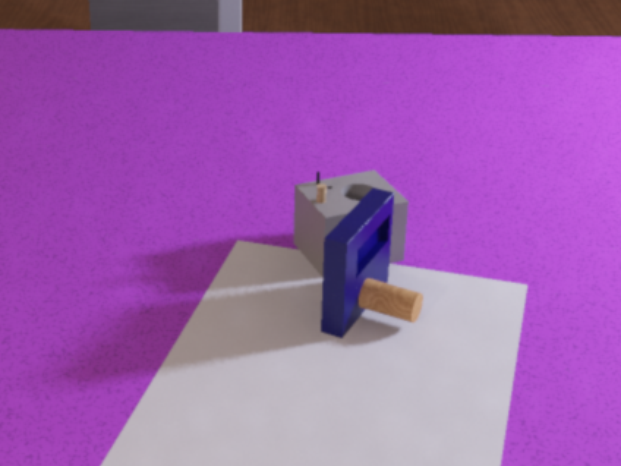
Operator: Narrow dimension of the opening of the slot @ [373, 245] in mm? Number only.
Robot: 32
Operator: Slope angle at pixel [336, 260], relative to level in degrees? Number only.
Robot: 90
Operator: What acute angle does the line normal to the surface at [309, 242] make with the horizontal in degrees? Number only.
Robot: 0
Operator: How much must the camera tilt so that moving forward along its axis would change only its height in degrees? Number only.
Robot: 60
